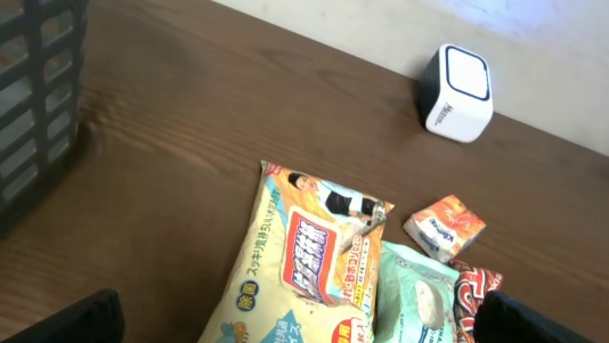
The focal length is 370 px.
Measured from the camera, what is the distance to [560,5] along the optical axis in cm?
54.7

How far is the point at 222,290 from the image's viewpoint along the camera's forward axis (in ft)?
0.878

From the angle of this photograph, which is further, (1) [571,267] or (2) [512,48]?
(2) [512,48]

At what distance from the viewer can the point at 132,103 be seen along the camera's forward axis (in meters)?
0.362

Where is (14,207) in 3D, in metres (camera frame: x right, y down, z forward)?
(-0.200, 0.025, 0.247)

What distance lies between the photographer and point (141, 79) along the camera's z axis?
39.0 cm

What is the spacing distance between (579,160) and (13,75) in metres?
0.803

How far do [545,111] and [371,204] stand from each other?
0.514 meters

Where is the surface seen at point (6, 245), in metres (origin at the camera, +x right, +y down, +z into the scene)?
(-0.195, 0.049, 0.235)

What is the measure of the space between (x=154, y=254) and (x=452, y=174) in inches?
14.67

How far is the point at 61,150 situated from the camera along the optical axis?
258 millimetres

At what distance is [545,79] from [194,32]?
22.26 inches

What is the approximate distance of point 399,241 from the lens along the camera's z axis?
0.365 m

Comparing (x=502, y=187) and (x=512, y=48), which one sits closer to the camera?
(x=502, y=187)

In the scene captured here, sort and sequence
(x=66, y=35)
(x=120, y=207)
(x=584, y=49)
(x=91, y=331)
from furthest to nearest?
(x=584, y=49), (x=120, y=207), (x=66, y=35), (x=91, y=331)

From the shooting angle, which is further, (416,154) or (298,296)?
(416,154)

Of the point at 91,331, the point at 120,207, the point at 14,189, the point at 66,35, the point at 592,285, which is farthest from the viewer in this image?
the point at 592,285

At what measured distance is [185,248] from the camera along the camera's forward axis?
0.279 metres

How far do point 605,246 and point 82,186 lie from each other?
625mm

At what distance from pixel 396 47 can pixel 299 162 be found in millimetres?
325

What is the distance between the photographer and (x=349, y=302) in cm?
25.7

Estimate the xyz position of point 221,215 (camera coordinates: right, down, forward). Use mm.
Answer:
(-70, 38, 311)

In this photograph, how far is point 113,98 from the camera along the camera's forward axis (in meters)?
0.356
